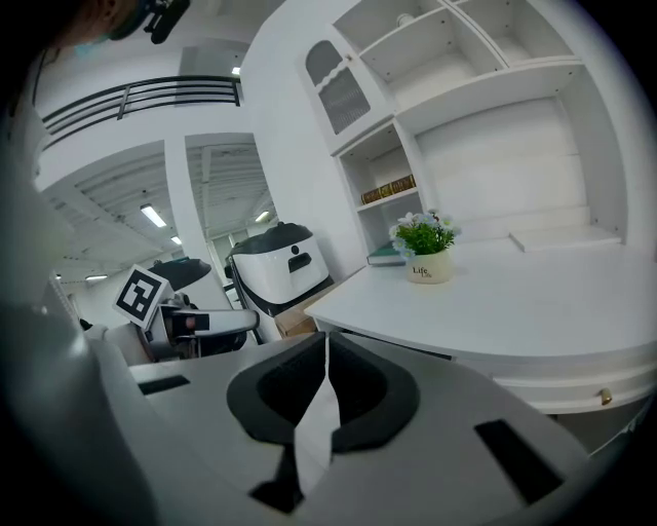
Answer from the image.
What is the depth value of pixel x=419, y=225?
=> The camera is separated from pixel x=419, y=225 by 350 millimetres.
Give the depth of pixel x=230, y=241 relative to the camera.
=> Pixel x=230, y=241 is at a depth of 5595 millimetres.
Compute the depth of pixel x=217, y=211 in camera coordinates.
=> The picture puts pixel x=217, y=211 at a depth of 3793 millimetres.
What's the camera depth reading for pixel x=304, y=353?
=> Pixel x=304, y=353 appears at a camera distance of 82 millimetres.
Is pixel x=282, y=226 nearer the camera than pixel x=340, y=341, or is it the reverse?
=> Comparing how far pixel x=282, y=226 and pixel x=340, y=341 are from the camera, the nearer is pixel x=340, y=341.
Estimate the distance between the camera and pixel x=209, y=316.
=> Looking through the camera, pixel x=209, y=316 is about 150 millimetres away.
